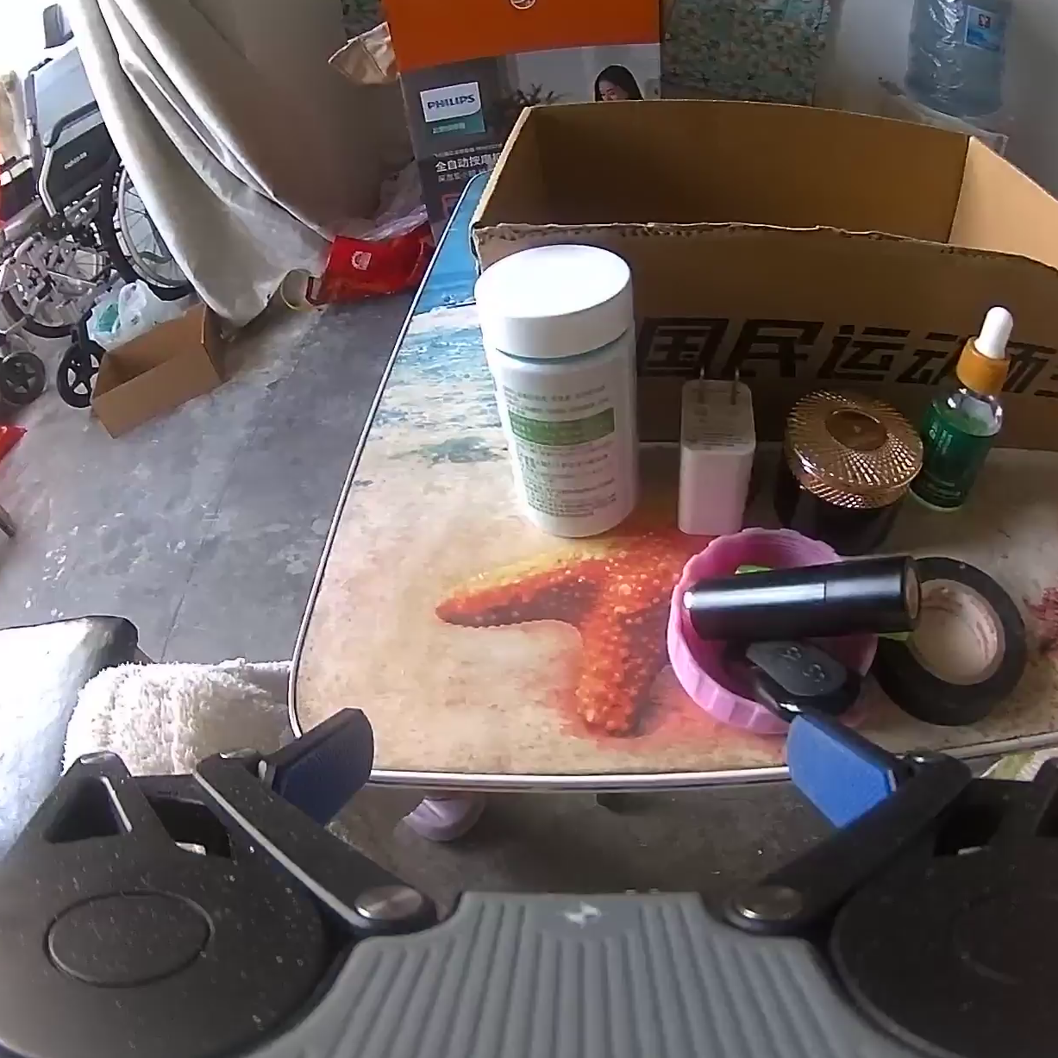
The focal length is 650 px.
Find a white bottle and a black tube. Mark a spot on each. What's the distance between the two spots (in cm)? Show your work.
White bottle: at (554, 305), depth ~ 19.1 cm
Black tube: at (874, 593), depth ~ 17.5 cm
Gap across the image ~ 13.0 cm
Depth gap = 19.1 - 17.5 = 1.6 cm
Distance = sqrt(gap across the image**2 + depth gap**2) = sqrt(13.0**2 + 1.6**2) = 13.1 cm
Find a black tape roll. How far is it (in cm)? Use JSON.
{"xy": [908, 679], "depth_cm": 20.8}
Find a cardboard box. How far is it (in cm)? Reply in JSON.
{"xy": [165, 367], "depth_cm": 111.3}
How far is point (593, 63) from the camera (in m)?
0.844
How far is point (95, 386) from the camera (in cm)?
109.4
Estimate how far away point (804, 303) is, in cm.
23.1
